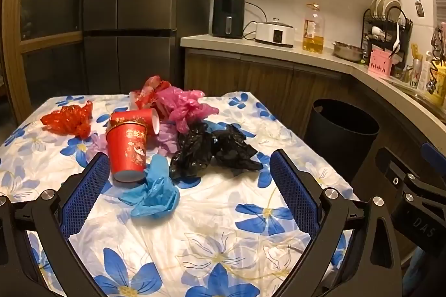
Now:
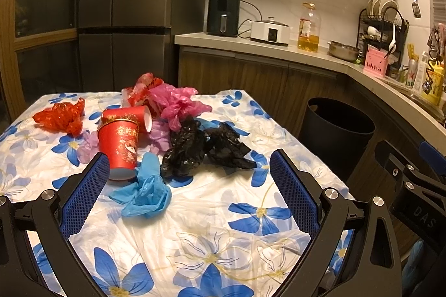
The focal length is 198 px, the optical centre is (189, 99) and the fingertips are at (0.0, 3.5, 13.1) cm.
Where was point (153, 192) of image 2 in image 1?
[162, 193]
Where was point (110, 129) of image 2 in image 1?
[118, 132]
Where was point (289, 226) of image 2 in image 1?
[294, 226]
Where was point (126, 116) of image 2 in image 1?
[134, 118]
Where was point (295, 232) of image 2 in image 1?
[299, 232]
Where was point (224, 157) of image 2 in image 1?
[231, 159]
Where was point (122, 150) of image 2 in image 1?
[131, 152]
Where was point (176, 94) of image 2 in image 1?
[183, 96]
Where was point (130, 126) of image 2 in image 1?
[138, 128]
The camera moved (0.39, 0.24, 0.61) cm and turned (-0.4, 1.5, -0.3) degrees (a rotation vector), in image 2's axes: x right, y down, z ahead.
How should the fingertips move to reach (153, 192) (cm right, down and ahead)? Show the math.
Same point in image 1: (162, 193)
Lens distortion: too large to triangulate
Depth: about 23.1 cm
Right of the camera: about -4.8 cm
Down from the camera: about 12.1 cm
From the fingertips = (right, down, depth) - fingertips = (-4.8, 12.1, 23.1) - (0.0, 3.5, 13.1) = (-4.8, 8.6, 10.0) cm
If I closed now, would that point be between the fingertips? no
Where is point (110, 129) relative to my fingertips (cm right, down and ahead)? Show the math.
Same point in image 1: (118, 132)
Lens distortion: small
Without the rotation = (118, 132) rotated by (0.4, -1.5, 0.3) degrees = (112, 131)
Disparity in x = 112 - 110 = 2 px, too small to triangulate
Depth: about 29.9 cm
Right of the camera: about -12.9 cm
Down from the camera: about 5.0 cm
From the fingertips = (right, down, depth) - fingertips = (-12.9, 5.0, 29.9) - (0.0, 3.5, 13.1) = (-12.9, 1.5, 16.8) cm
If I closed now, would that point be between the fingertips? no
